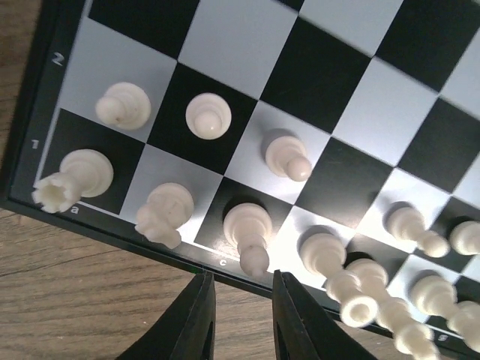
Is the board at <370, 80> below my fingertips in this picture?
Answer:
No.
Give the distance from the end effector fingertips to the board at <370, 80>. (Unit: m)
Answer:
About 0.088 metres.
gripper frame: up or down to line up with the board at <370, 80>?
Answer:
The gripper should go up.
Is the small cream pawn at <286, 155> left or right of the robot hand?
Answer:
Right, as far as I can tell.
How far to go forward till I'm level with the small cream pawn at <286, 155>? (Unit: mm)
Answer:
Around 25 millimetres to go.
